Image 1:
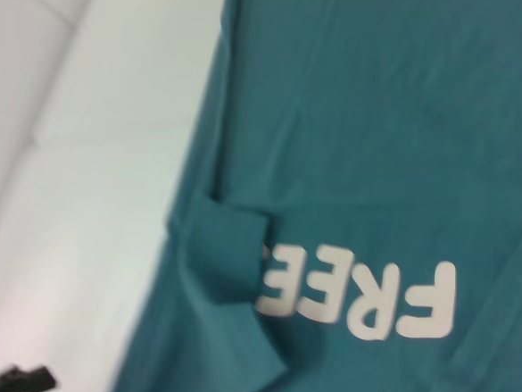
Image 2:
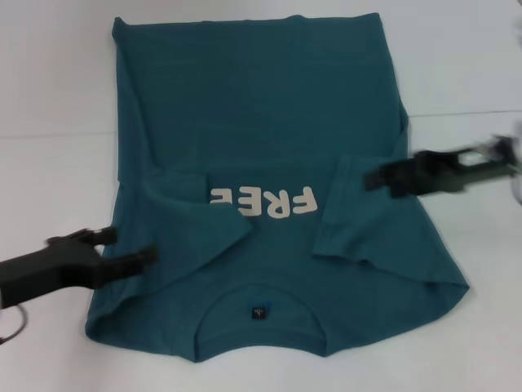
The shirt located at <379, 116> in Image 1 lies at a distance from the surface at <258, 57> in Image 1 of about 0.18 m.
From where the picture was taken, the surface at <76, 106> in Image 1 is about 0.78 m away.
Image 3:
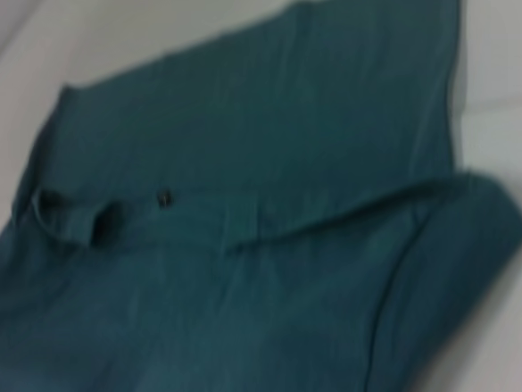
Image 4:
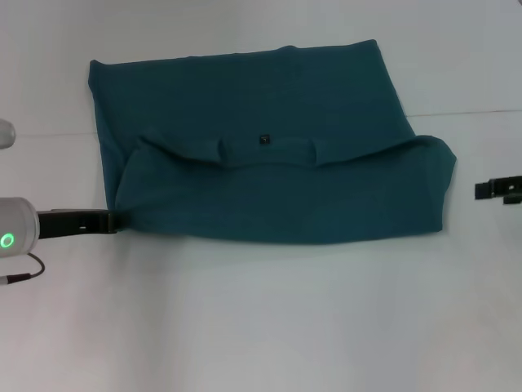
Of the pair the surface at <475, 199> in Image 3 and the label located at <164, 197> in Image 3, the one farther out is the label located at <164, 197> in Image 3.
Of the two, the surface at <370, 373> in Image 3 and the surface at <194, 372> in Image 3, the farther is the surface at <194, 372> in Image 3.
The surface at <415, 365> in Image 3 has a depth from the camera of 0.29 m.
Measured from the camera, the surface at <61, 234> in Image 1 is 0.66 m away.
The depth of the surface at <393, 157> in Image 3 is 0.38 m.
